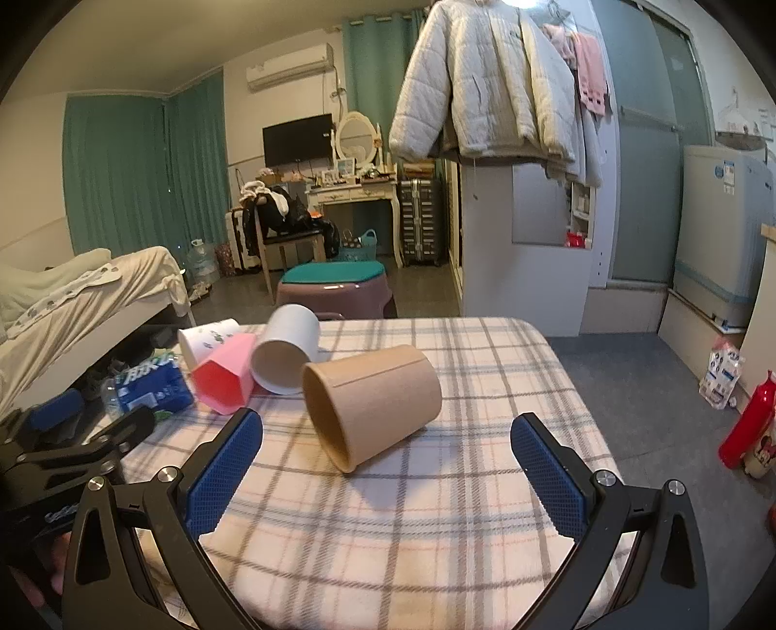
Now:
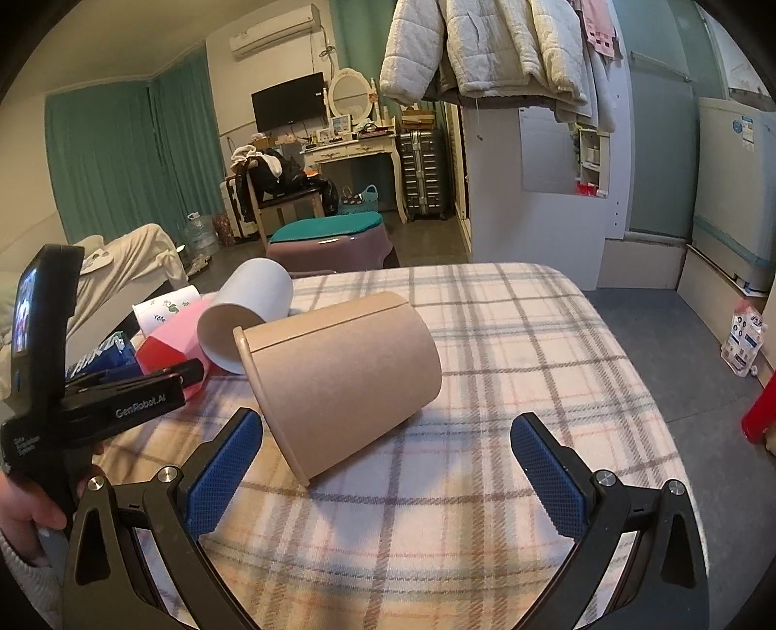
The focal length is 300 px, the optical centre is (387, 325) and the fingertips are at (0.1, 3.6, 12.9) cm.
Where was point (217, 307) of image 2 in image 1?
[270, 342]
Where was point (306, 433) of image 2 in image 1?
[362, 438]
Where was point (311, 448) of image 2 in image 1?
[362, 446]
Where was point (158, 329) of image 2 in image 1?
[213, 355]
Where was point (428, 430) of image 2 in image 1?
[427, 434]
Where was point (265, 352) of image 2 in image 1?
[343, 388]
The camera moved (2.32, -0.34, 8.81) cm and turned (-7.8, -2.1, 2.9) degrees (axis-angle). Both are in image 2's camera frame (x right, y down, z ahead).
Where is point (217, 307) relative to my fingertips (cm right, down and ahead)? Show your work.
Match in image 1: (270, 342)
Lens distortion: too large to triangulate
Depth ~ 19.7 cm
Right of the camera ~ -12.7 cm
Down from the camera ~ -1.4 cm
From the fingertips = (right, down, depth) - fingertips = (-12.7, -1.4, 19.7) - (0.1, 3.6, 12.9) = (-12.8, -5.0, 6.8) cm
Between the fingers? no
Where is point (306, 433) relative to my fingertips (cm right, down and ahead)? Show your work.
Match in image 1: (362, 438)
Lens distortion: small
Without the rotation = (362, 438) rotated by (7.8, 2.1, -2.9) degrees = (378, 394)
Parallax in x = 378 - 306 = 72 px
Pixels from centre = 378 - 387 = -9 px
Depth = (focal length * move right - pixels from centre * move ahead) / parallax = (300 * 2.32 - (-9) * 8.81) / 72 = (696 - (-79.29)) / 72 = 775.29 / 72 = 10.8 cm
Right of the camera ~ -3.2 cm
Down from the camera ~ 4.2 cm
From the fingertips = (right, down, depth) - fingertips = (-3.2, 4.2, 10.8) - (0.1, 3.6, 12.9) = (-3.3, 0.6, -2.1) cm
Between the fingers? maybe
